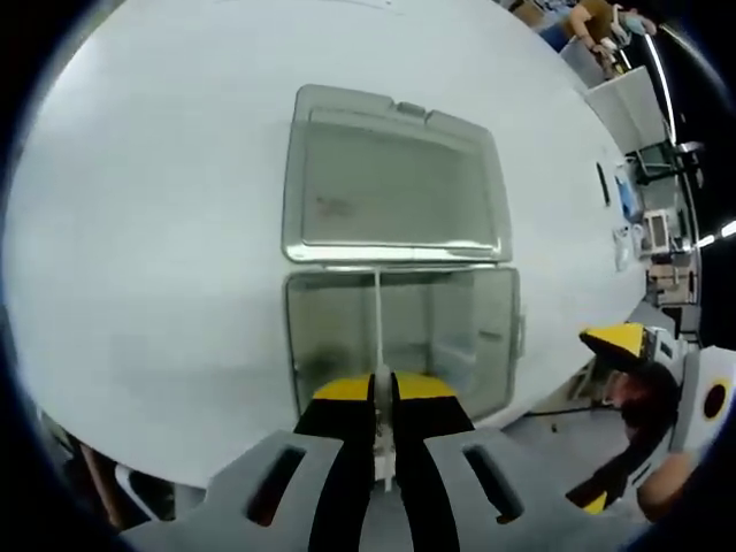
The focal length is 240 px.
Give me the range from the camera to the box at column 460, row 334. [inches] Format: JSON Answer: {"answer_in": 7.8}
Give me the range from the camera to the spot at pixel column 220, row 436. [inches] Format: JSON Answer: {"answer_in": 4.9}
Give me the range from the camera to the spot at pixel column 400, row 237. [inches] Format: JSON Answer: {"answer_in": 6.0}
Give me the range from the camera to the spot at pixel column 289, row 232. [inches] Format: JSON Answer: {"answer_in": 4.6}
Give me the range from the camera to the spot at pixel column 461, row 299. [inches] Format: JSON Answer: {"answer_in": 7.8}
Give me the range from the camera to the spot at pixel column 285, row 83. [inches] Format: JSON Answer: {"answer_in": 6.1}
